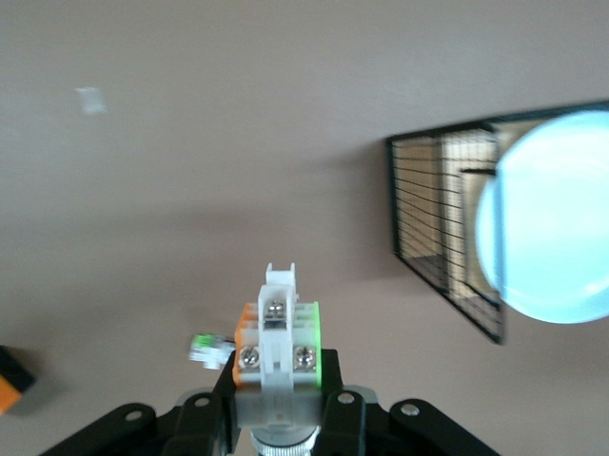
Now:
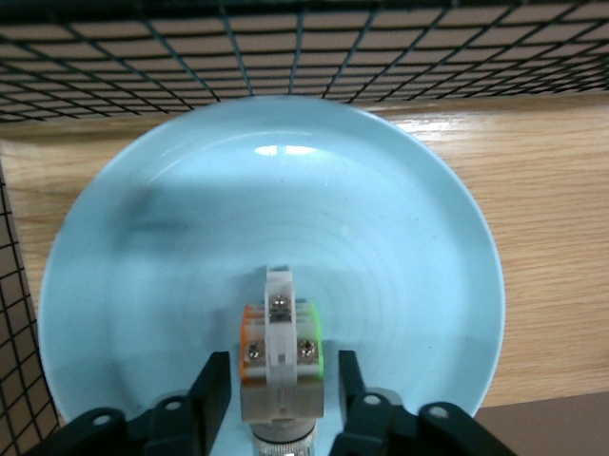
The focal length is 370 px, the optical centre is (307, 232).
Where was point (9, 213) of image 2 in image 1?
[445, 172]
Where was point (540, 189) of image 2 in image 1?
out of view
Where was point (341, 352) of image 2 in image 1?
on the gripper
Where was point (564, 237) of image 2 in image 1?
out of view
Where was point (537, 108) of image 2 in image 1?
out of view
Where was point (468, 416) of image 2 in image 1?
on the gripper
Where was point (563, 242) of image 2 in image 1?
out of view
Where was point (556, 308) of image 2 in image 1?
out of view
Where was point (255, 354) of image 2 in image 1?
moved
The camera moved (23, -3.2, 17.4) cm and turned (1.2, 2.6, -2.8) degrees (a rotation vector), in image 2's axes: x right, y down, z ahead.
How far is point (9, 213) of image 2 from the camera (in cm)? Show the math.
Same point in image 1: (445, 172)
Lens distortion: small
With the camera's turn undone = (445, 172) rotated by (-1.2, -2.6, 2.8) degrees = (428, 187)
Shift in x = 428 - 9 = 419 px
Pixels from centre = 428 - 307 = 121 px
Depth = (focal length * move right - pixels from centre * move ahead) / shift = (370 * 23 - 121 * 17.4) / 419 = (8510 - 2105.4) / 419 = 6404.6 / 419 = 15.3 cm
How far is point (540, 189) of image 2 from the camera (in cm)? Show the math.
Same point in image 1: out of view, so can't triangulate
Depth: about 17.0 cm
